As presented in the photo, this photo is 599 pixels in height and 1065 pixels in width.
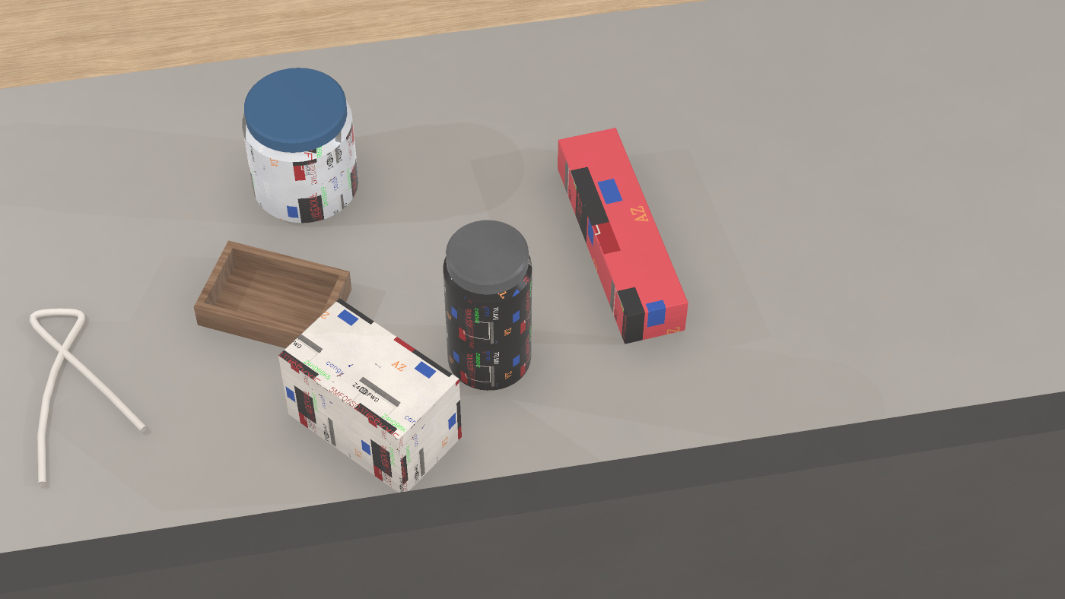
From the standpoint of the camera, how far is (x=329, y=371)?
1.367m

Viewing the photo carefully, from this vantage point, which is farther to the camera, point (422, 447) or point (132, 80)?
point (132, 80)

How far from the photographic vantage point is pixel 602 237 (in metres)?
1.495

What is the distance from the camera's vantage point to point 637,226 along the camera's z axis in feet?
4.926

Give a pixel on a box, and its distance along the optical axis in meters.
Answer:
(621, 236), 1.495 meters

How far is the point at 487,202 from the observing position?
156.4 cm

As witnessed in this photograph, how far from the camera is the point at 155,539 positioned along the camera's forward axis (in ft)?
2.729

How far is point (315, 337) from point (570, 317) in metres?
0.217

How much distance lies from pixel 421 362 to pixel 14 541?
0.319 meters

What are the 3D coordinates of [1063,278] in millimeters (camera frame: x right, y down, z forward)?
(422, -17, 1521)

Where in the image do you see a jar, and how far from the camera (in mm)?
(487,305), 1359 mm

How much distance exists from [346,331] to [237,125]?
303mm

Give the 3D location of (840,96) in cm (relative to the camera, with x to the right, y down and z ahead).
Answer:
(26.3, -17.3, 163.6)

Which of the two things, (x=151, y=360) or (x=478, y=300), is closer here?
(x=478, y=300)

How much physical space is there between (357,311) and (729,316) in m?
0.299

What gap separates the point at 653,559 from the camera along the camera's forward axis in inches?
35.29

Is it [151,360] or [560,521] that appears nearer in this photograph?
[560,521]

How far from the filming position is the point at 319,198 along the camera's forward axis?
1.523 meters

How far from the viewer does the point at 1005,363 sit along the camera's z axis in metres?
1.471
